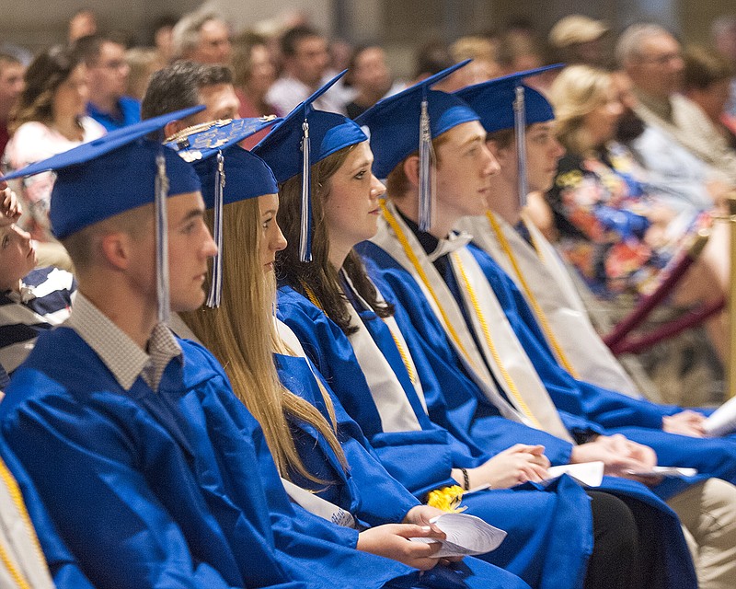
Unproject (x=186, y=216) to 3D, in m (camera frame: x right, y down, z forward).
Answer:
(-0.31, -0.13, 4.07)

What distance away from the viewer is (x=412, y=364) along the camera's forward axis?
636 cm

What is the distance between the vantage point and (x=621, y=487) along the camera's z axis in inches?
236

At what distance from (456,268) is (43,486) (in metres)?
3.70

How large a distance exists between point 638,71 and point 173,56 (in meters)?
2.74

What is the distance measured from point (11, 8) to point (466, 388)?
10321mm

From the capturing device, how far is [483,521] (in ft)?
16.8

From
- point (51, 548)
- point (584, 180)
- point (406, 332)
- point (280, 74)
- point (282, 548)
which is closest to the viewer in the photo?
point (51, 548)

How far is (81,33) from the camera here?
14680mm

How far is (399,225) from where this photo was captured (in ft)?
23.2

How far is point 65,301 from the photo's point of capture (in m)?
6.04

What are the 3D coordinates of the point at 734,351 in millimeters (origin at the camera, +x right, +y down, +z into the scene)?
(1259, 194, 8211)

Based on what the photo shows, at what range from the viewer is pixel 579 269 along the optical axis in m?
11.1

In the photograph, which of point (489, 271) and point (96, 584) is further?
point (489, 271)

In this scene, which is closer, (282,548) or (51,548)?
(51,548)

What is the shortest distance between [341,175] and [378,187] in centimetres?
15

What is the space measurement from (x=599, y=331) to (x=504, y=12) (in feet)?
44.0

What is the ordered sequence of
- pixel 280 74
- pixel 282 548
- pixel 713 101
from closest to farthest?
1. pixel 282 548
2. pixel 713 101
3. pixel 280 74

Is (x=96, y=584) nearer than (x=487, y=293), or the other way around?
(x=96, y=584)

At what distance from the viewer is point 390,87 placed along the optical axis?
56.1 feet

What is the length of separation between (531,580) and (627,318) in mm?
4600

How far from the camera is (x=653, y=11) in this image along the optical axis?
24078 mm

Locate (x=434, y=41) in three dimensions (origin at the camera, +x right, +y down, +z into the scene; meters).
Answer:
(0.44, -1.68, 15.91)
